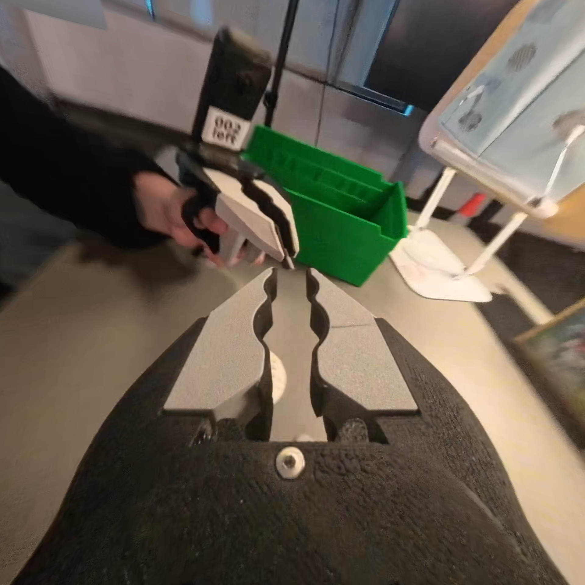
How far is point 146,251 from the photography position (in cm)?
30.5

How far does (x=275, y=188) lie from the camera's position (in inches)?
8.89

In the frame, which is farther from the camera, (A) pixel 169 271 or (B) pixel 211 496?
(A) pixel 169 271

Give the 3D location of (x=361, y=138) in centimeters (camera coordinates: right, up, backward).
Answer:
(68.5, 153.6, -244.8)

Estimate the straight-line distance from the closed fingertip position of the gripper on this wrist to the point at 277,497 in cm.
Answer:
12.0

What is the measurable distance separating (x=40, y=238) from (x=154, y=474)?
1.672m

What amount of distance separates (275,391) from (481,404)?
237 mm

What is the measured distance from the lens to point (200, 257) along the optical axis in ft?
1.056

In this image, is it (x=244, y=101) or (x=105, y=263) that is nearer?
(x=244, y=101)

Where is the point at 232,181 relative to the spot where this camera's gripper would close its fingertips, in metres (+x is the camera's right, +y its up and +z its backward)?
(-0.048, 0.075, -0.041)

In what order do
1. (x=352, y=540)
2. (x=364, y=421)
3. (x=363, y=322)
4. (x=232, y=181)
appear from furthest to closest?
(x=232, y=181)
(x=363, y=322)
(x=364, y=421)
(x=352, y=540)

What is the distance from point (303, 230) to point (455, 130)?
0.320 m

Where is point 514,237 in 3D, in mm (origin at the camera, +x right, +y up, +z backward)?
(2588, 645, -2862)

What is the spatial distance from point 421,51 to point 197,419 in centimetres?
145.9

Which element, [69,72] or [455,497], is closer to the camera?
[455,497]

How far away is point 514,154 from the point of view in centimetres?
33.1

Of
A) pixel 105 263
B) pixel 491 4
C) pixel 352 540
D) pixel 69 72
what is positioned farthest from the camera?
pixel 69 72

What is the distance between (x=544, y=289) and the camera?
225.7cm

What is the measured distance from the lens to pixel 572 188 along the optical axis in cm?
28.4

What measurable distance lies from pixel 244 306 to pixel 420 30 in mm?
1410

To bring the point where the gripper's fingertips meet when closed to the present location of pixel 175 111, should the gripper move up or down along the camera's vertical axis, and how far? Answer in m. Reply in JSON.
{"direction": "up", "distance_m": 1.663}

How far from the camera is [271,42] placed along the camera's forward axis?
200.4 cm

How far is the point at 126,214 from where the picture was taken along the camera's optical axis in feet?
0.929

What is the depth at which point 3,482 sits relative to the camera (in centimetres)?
14.8

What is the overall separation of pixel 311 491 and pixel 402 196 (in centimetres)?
42.1

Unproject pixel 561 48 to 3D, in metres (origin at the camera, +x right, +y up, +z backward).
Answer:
(0.326, 0.296, -0.298)

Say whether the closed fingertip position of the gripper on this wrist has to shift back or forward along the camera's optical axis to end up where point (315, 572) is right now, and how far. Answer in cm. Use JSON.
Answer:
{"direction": "back", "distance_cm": 11.6}
